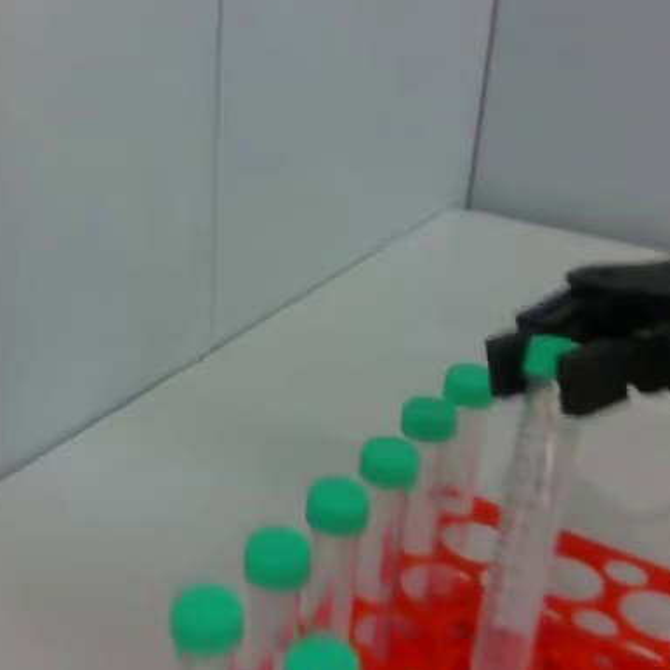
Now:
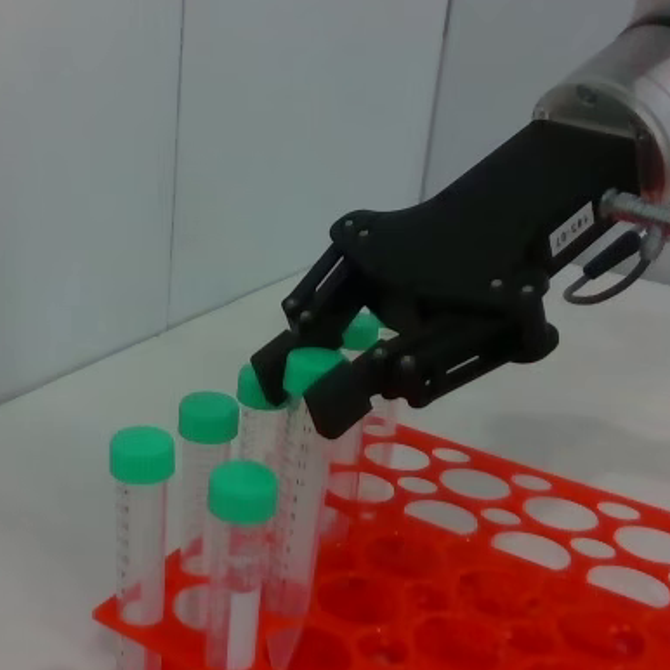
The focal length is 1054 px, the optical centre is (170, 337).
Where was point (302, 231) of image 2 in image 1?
[350, 227]
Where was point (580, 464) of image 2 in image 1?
[664, 510]
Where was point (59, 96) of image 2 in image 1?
[92, 129]
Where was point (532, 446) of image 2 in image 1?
[610, 489]
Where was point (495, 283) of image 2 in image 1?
moved
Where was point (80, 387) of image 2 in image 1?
[123, 429]
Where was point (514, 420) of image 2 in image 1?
[589, 455]
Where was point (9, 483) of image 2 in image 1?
[54, 558]
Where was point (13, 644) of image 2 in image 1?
out of view
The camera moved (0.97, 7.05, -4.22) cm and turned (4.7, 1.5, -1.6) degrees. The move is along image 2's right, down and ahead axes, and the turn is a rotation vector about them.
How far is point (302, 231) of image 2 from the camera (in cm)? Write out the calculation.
In image 1: (350, 227)
Lens distortion: small
Without the rotation = (350, 227) rotated by (-4.7, -1.5, 1.6) degrees = (323, 319)
Shift in y = 319 - 231 = 88 px
Pixels from centre = 319 - 337 = -18 px
Depth = (focal length × move down - pixels from centre × move ahead) / shift = (1054 × 7.05 - (-18) × (-4.22)) / 88 = (7430.7 - 75.96) / 88 = 7354.74 / 88 = 83.6 cm
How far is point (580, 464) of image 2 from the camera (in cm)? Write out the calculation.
In image 1: (664, 510)
Lens distortion: too large to triangulate
Estimated depth ≈ 58.5 cm
